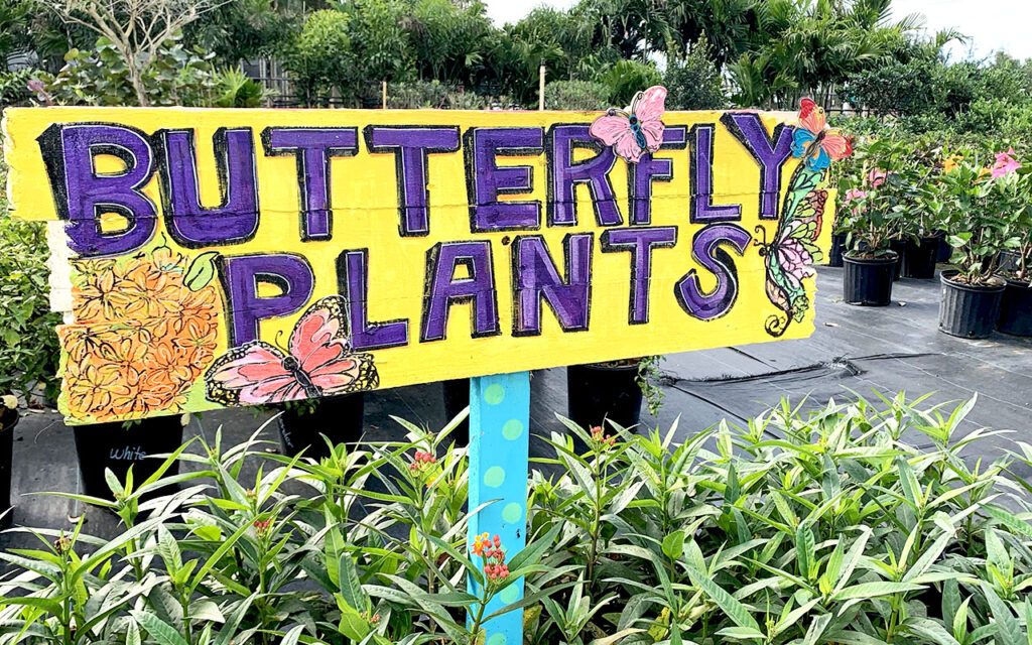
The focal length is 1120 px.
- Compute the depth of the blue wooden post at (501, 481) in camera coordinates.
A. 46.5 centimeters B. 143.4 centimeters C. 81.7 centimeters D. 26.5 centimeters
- B
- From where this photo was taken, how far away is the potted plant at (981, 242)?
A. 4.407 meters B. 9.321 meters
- A
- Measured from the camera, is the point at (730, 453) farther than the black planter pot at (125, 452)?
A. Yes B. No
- B
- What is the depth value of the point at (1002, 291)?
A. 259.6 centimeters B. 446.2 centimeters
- B
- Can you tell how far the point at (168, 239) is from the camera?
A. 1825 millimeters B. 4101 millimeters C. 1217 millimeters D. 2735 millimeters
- C
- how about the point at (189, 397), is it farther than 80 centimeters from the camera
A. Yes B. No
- A
